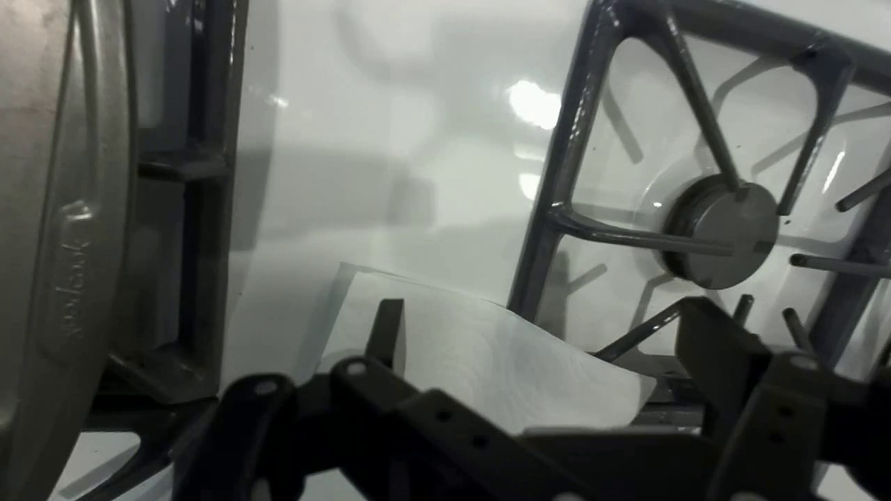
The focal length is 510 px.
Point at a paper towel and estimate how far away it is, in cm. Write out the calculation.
Location: (473, 355)
Edges: (337, 314), (639, 411)
Size in pixels = sqrt((639 - 337)^2 + (411 - 314)^2) = 317 px
Actual size ≈ 16.5 cm
Distance = focal length * actual size / size in pixels = 510 * 16.5 / 317 = 26.5 cm
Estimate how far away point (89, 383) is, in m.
0.156
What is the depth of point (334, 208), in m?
0.239
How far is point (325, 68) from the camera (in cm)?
21.7
